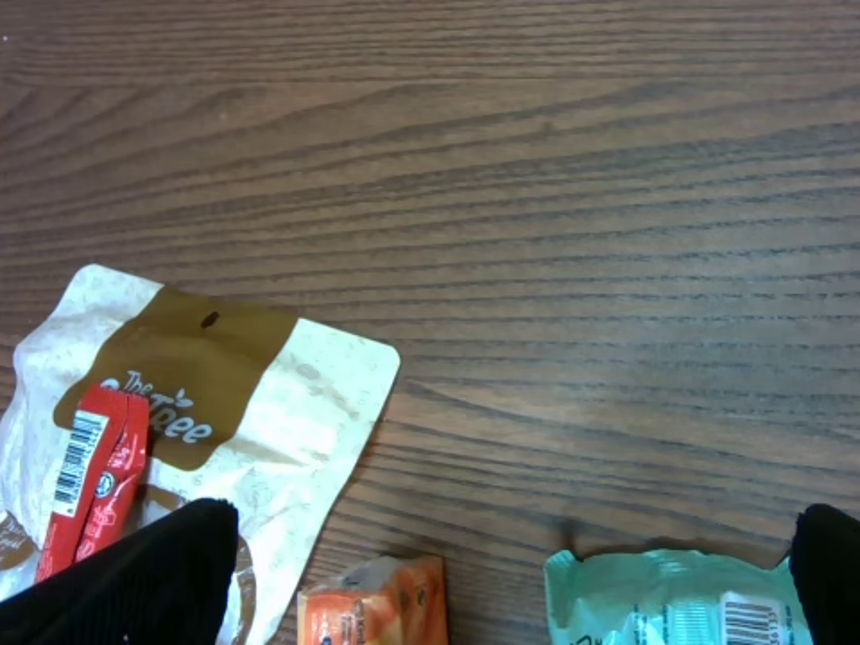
Answer with one object name: which is farther from the gripper's fingertips, the snack bag located at column 382, row 608 or the barcode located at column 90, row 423? -> barcode
On which side of the gripper does the teal packet appear in the picture, right or left? -> right
Can you tell me whether the gripper should move up or down in the image to get away from the teal packet? -> up
